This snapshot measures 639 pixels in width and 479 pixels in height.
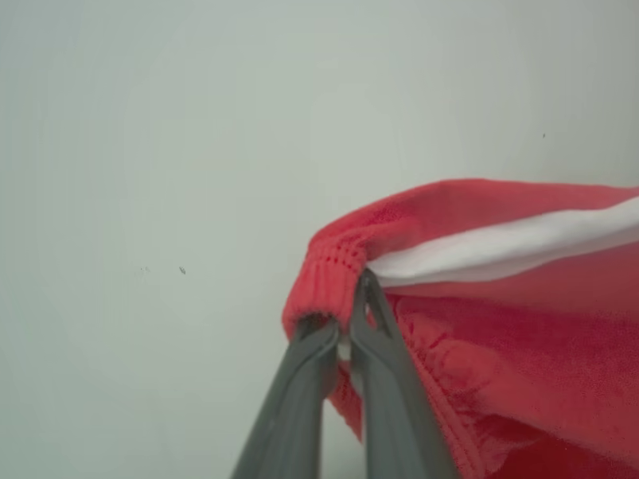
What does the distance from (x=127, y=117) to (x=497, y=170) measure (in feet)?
1.656

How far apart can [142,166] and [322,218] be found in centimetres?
20.1

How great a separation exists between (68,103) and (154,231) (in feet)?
0.437

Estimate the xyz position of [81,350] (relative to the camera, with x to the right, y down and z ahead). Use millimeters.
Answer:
(-230, 108, 376)

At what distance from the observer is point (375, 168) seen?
503mm

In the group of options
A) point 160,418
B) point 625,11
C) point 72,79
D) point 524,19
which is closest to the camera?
point 72,79

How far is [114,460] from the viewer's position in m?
0.394

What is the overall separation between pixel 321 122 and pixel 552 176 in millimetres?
439

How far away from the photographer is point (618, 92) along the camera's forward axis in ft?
2.303

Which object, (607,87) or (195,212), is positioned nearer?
(195,212)

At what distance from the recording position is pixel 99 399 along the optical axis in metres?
0.385

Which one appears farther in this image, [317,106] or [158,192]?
[317,106]

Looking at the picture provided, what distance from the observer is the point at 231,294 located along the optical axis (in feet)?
1.427

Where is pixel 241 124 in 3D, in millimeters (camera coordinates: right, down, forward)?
(-81, -122, 427)

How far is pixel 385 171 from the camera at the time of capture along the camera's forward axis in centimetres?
51.0

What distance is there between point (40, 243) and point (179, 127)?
0.548 ft

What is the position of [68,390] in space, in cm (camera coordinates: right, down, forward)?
(-24.4, 14.7, 37.4)

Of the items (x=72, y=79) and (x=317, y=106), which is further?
(x=317, y=106)

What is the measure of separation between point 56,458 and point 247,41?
0.463m

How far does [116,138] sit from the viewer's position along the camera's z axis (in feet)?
1.244

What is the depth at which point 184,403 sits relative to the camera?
421 millimetres

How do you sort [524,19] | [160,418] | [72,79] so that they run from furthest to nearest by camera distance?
1. [524,19]
2. [160,418]
3. [72,79]

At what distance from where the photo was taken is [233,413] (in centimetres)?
44.5
